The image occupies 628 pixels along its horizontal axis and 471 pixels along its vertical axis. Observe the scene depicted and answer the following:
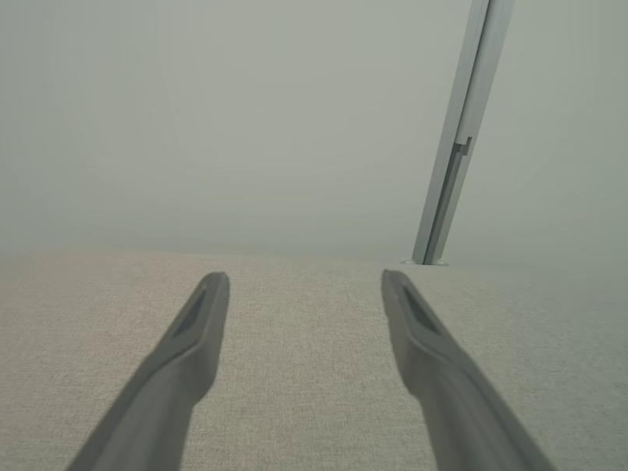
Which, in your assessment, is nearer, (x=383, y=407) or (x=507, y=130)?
(x=383, y=407)

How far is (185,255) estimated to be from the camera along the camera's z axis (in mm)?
484

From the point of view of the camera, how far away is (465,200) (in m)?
0.802

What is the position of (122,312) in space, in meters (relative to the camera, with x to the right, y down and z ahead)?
(-0.174, 0.071, 0.350)

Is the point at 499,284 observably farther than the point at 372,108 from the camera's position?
No

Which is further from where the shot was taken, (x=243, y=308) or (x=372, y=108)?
(x=372, y=108)

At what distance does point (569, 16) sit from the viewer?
660 mm

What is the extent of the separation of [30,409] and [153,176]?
517mm

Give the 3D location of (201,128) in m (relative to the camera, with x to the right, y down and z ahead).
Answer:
(-0.198, -0.187, 0.675)

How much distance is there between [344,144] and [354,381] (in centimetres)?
50.7

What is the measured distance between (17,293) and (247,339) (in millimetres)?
240

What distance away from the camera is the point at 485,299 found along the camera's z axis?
0.433m

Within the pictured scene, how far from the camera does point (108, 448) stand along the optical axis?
5.7 centimetres

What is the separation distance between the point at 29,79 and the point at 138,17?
20.8 cm

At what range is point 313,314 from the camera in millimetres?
367

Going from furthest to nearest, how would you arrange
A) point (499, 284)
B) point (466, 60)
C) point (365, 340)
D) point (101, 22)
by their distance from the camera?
point (466, 60) → point (101, 22) → point (499, 284) → point (365, 340)

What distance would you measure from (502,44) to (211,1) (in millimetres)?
506

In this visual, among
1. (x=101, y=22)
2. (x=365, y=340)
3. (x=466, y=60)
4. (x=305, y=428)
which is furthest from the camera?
(x=466, y=60)

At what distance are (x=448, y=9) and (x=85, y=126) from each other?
0.648 meters

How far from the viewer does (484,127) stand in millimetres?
740

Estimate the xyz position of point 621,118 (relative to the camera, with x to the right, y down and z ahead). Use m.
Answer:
(0.595, -0.227, 0.734)

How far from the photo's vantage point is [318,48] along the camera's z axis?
0.643 m

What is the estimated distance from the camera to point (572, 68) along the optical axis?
696 mm
